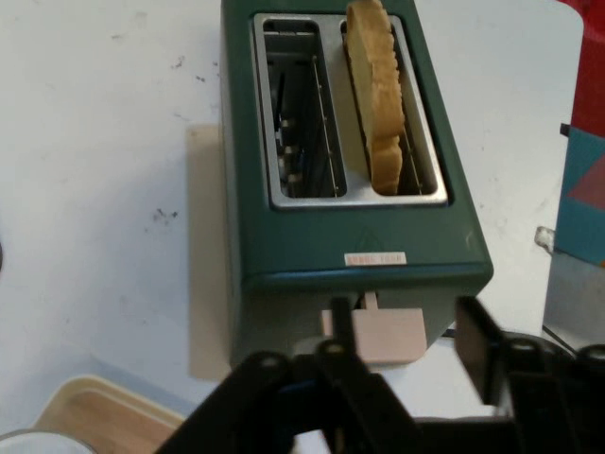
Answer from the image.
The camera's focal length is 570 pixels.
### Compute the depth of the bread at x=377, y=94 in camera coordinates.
26.8 cm

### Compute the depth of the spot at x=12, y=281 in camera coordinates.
41.5 cm

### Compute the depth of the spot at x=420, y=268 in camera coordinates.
27.6 cm

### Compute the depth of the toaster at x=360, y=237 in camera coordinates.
27.9 cm

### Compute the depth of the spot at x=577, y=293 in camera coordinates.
117.4 cm

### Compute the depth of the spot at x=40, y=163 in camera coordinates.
46.7 cm

